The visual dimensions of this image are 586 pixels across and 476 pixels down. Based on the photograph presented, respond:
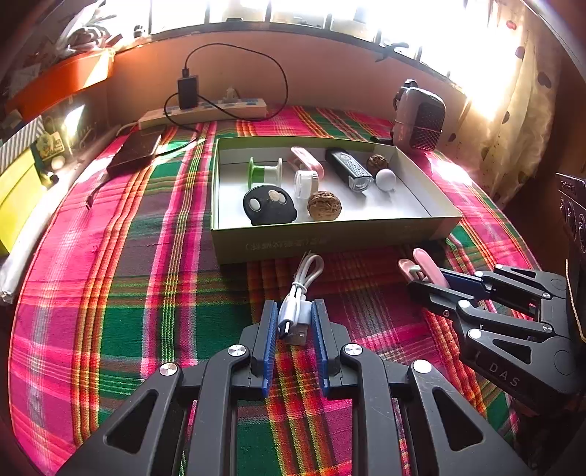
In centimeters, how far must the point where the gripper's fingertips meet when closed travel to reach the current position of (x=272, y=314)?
2.7

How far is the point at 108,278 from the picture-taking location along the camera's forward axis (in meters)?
0.14

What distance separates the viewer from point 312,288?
157mm

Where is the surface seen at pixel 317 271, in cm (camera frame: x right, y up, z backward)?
(1.6, -1.5, -14.5)

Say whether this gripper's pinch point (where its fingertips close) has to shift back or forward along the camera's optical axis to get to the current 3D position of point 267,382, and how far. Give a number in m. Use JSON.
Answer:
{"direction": "back", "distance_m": 0.060}

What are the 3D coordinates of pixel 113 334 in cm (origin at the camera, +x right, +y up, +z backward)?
(-12.3, -5.9, -11.0)

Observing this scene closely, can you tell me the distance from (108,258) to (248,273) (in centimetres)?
12.7

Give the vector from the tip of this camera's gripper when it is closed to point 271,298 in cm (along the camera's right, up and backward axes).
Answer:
(-1.4, 0.2, -1.8)

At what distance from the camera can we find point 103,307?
12.0 centimetres

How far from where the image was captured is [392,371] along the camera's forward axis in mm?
68

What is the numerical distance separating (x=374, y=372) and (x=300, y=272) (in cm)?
8.1

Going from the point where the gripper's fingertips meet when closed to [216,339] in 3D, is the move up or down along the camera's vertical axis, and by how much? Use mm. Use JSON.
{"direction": "down", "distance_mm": 21}

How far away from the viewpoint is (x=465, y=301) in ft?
0.34

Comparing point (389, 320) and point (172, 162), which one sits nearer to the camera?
point (389, 320)

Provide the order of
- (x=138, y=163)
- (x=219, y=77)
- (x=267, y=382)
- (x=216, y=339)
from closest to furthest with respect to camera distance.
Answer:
(x=267, y=382) < (x=216, y=339) < (x=138, y=163) < (x=219, y=77)

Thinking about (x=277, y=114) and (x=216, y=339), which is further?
(x=277, y=114)

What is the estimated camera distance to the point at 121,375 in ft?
0.31

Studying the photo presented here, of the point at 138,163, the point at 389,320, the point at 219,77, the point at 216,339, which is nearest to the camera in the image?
the point at 216,339

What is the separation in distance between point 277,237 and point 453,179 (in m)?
0.40

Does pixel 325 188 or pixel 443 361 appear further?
pixel 325 188

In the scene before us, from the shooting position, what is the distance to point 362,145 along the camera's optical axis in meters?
0.27

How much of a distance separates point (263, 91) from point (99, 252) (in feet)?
1.60

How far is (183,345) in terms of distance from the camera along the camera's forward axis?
11.8 cm

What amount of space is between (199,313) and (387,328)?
12.9cm

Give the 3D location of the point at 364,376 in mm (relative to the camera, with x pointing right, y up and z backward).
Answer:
(24, -42, -63)

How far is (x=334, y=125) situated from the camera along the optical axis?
40.5 centimetres

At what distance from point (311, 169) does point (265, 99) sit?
372mm
